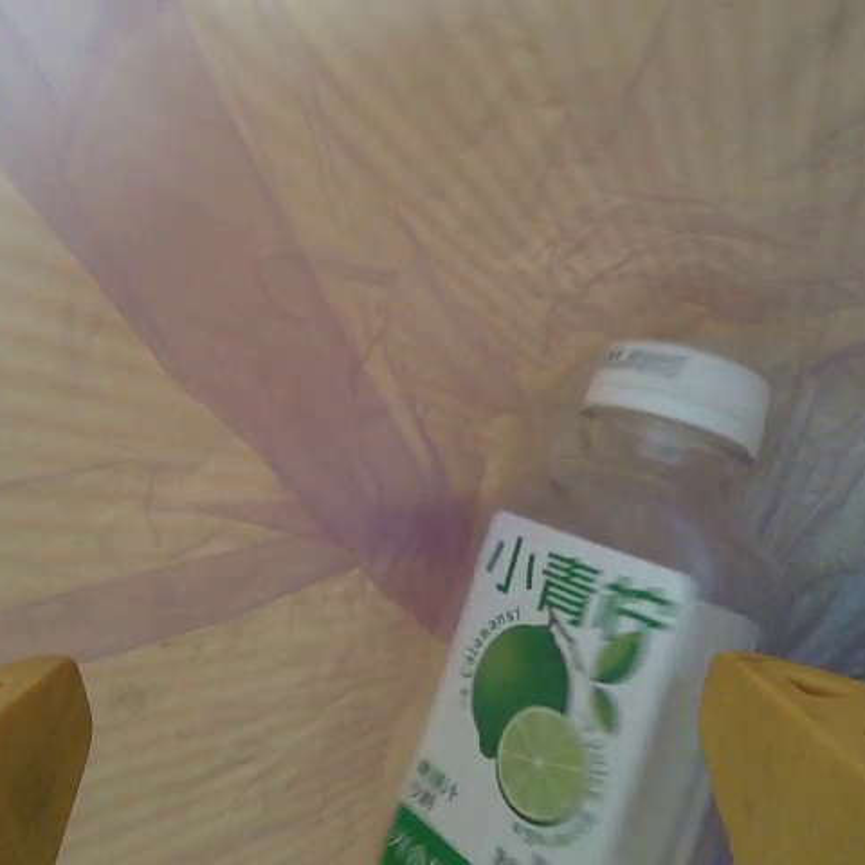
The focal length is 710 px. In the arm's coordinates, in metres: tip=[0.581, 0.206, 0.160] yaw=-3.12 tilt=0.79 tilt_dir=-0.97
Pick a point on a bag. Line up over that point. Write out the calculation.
Bag: at (262, 271)
Spot straight below the gripper: (568, 632)
Error right in the picture ≈ -0.019 m
Error up in the picture ≈ 0.060 m
Picture right, in the arm's axes = (cos(yaw), sin(yaw)) = (cos(-3.12), sin(-3.12)) = (-1.000, -0.022)
Picture up, in the arm's axes = (-sin(yaw), cos(yaw)) = (0.022, -1.000)
Move = error right * picture right + error up * picture up = -0.019 * (-1.000, -0.022) + 0.060 * (0.022, -1.000) = (0.020, -0.060) m
Goal = tip + move = (0.581, 0.206) + (0.020, -0.060) = (0.601, 0.146) m
Distance to move = sqrt(0.020^2 + (-0.060)^2) = 0.063 m
Lined up already (within 0.02 m)? 0.063 >= 0.02, so no
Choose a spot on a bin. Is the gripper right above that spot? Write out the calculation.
Bin: at (80, 453)
Spot straight below the gripper: (568, 632)
Error right in the picture ≈ -0.040 m
Error up in the picture ≈ 0.033 m
Picture right, in the arm's axes = (cos(yaw), sin(yaw)) = (cos(-3.12), sin(-3.12)) = (-1.000, -0.022)
Picture up, in the arm's axes = (-sin(yaw), cos(yaw)) = (0.022, -1.000)
Move = error right * picture right + error up * picture up = -0.040 * (-1.000, -0.022) + 0.033 * (0.022, -1.000) = (0.041, -0.032) m
Goal = tip + move = (0.581, 0.206) + (0.041, -0.032) = (0.622, 0.174) m
Distance to move = sqrt(0.041^2 + (-0.032)^2) = 0.052 m
Lined up (within 0.02 m)? 0.052 >= 0.02, so no
